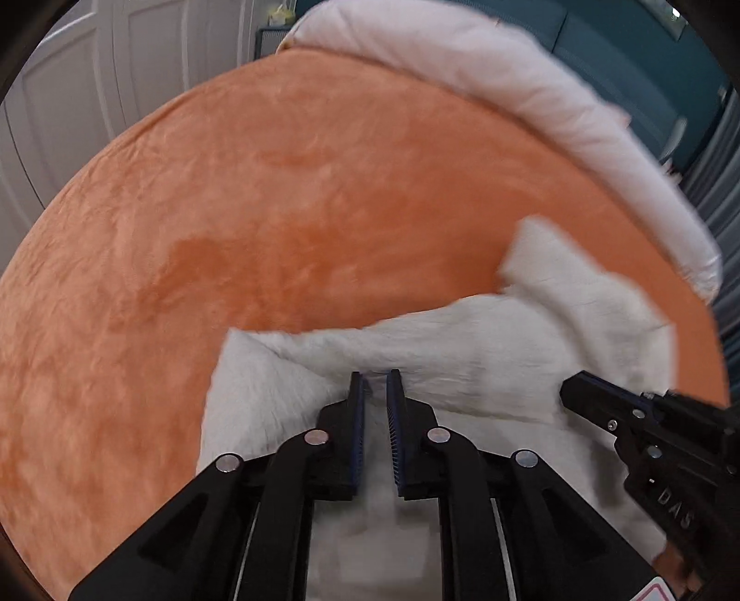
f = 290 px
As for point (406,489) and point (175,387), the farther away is point (175,387).
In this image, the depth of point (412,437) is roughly 8 cm.
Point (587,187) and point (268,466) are 66 cm apart.
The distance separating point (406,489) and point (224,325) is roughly 12 cm.
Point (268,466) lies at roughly 6 cm from the camera.
